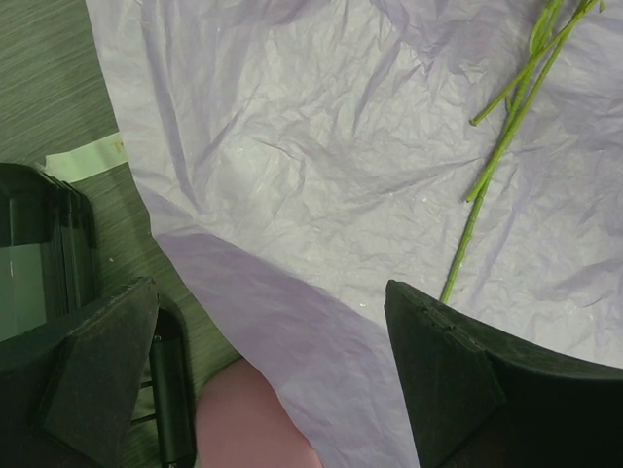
camera range to pixel (446, 38) (mm)	367
viewer distance to pixel (614, 338) (mm)	373
pixel (188, 399) camera distance (mm)	316
camera depth of pixel (329, 347) (mm)	291
pixel (522, 312) camera distance (mm)	367
